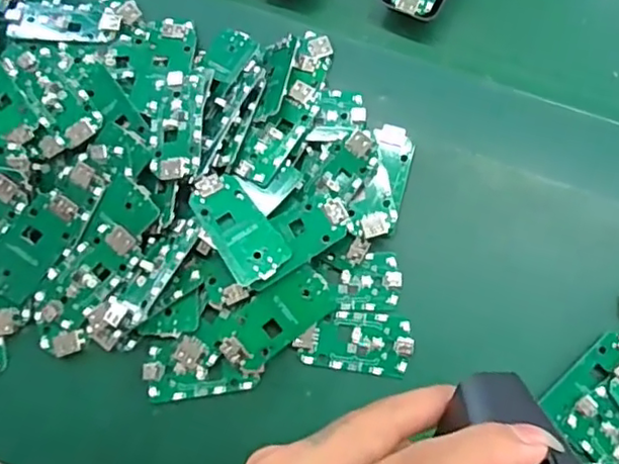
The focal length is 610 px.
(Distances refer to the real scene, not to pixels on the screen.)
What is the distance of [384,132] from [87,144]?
17.0cm

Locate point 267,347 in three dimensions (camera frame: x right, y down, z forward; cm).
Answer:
(-2.1, 6.0, 33.4)

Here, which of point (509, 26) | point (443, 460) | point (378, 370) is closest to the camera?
point (443, 460)

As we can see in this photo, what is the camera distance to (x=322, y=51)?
371 millimetres

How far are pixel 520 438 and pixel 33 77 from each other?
320 millimetres

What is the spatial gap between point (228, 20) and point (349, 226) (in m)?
0.165

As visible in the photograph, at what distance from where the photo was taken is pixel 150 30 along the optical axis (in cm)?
38.3

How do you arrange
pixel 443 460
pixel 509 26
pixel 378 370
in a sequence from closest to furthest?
1. pixel 443 460
2. pixel 378 370
3. pixel 509 26

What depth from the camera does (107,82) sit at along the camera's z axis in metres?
0.363

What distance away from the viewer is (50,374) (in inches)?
13.65

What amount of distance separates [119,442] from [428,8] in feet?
0.997

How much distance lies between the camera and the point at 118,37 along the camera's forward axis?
378 millimetres

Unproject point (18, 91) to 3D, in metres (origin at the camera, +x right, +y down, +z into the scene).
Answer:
(-0.166, -0.082, 0.358)

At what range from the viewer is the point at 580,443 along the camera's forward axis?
0.311 m

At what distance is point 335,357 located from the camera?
1.107 ft

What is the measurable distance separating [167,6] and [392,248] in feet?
0.708

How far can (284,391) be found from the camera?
1.109 ft

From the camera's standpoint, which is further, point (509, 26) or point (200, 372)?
point (509, 26)

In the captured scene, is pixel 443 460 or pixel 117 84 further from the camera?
pixel 117 84

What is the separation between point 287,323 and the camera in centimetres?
33.6

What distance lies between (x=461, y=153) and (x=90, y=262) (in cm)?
21.9

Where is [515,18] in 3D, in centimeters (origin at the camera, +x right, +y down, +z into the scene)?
(13.7, -14.2, 38.1)
